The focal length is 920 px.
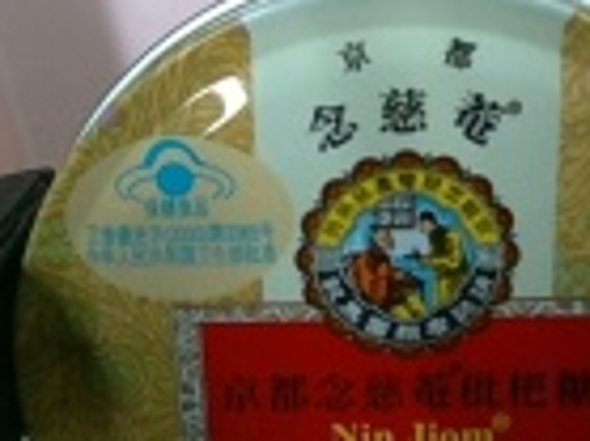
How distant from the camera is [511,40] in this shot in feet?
0.22

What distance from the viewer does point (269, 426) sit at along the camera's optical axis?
7.4cm

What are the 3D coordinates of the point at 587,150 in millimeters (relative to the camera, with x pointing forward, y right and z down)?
(68, 22, -5)

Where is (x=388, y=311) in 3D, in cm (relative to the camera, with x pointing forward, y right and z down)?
(7.1, 0.7, 0.7)

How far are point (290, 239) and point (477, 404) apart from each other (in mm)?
20

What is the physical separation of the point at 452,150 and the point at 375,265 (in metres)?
0.01

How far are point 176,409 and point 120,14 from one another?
187mm

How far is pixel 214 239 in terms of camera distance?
71mm

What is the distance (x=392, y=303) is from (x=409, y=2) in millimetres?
23

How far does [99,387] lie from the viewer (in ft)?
0.25

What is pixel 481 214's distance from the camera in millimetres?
69

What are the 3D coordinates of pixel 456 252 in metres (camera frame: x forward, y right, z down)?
(0.070, 0.012, 0.002)

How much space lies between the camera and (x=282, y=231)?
0.229 ft

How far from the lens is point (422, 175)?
6.8 centimetres

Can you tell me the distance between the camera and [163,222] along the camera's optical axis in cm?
7.1

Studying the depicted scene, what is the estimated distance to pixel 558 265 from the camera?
2.75 inches
